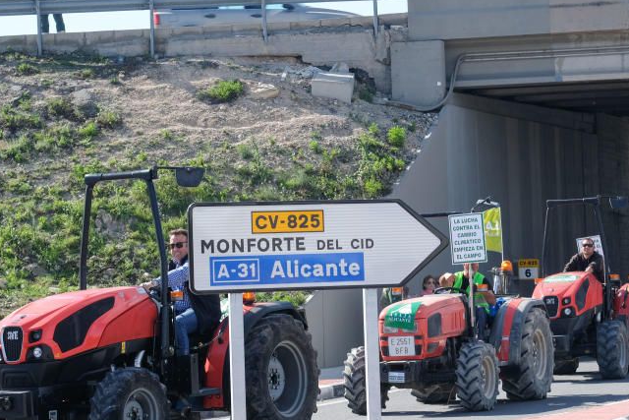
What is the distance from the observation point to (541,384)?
16224 mm

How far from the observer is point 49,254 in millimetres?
25396

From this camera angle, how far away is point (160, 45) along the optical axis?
33.0 meters

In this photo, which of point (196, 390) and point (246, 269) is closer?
point (246, 269)

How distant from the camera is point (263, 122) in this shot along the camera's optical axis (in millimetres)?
30749

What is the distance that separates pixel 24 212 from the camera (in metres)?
26.8

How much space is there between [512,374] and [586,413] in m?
2.50

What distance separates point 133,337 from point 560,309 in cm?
794

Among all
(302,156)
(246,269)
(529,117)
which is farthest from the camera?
(529,117)

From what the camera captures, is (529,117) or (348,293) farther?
(529,117)

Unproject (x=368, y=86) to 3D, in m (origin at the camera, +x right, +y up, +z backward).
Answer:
(1.31, 3.04, -32.40)

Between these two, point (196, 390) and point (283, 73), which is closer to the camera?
point (196, 390)

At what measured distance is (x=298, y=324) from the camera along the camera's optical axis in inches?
531

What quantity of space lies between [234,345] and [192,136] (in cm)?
2086

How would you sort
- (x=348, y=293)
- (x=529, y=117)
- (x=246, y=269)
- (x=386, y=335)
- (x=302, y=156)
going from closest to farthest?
(x=246, y=269) → (x=386, y=335) → (x=348, y=293) → (x=302, y=156) → (x=529, y=117)

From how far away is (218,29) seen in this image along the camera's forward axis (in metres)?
32.8

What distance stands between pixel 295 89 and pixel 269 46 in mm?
1407

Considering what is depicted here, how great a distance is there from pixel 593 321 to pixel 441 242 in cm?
1036

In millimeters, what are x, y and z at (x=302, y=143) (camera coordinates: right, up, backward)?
(-278, 1517, -30034)

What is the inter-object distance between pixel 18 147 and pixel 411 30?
942 centimetres

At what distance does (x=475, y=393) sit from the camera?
14739mm

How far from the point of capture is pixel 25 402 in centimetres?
1129

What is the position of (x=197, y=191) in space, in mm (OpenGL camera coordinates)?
(-2429, 387, -27465)
